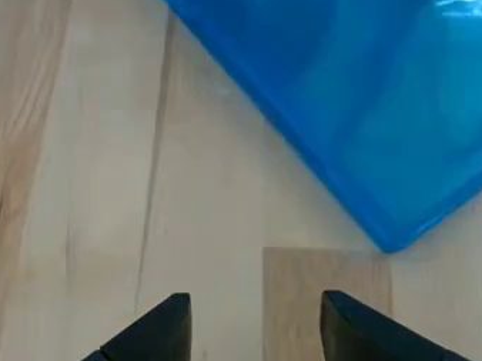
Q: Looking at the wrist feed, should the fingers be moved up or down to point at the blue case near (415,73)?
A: up
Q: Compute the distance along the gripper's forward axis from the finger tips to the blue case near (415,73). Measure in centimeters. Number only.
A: 11.9
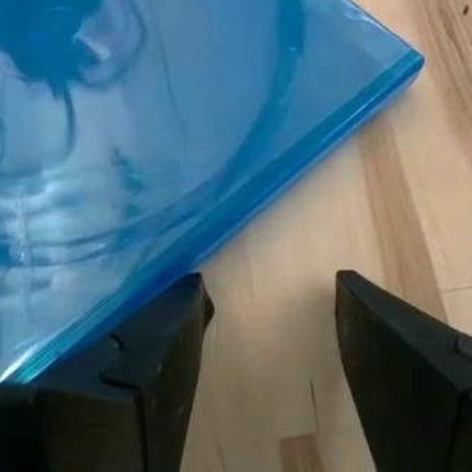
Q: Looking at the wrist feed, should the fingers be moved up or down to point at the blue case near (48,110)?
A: up
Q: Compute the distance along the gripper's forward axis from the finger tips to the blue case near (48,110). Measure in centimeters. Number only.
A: 3.5
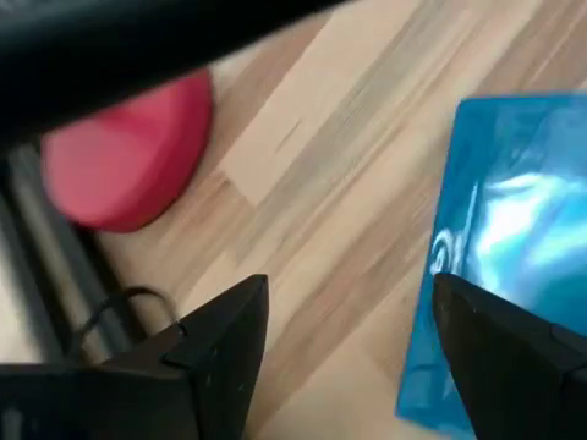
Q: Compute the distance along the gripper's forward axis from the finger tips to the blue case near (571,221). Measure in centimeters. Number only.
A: 3.8
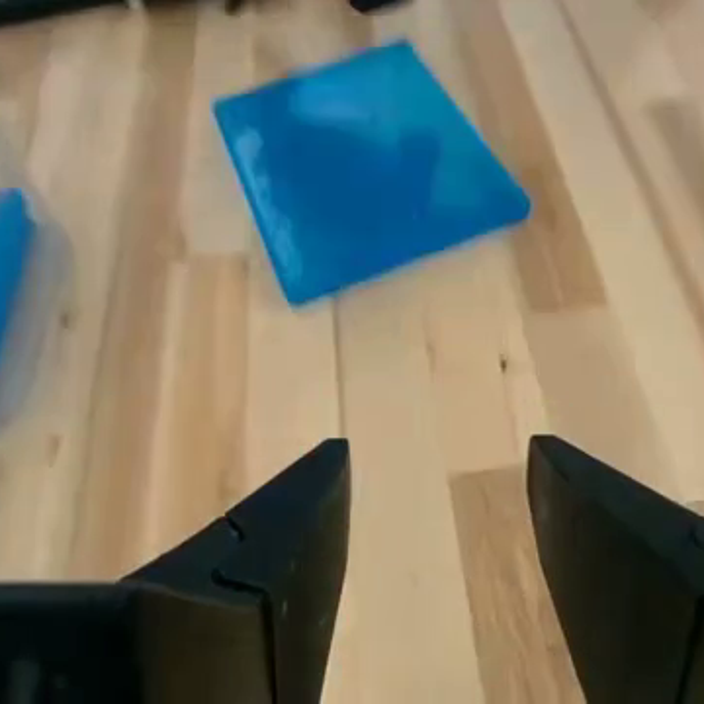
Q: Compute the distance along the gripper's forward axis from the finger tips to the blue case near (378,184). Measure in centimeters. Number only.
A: 28.9
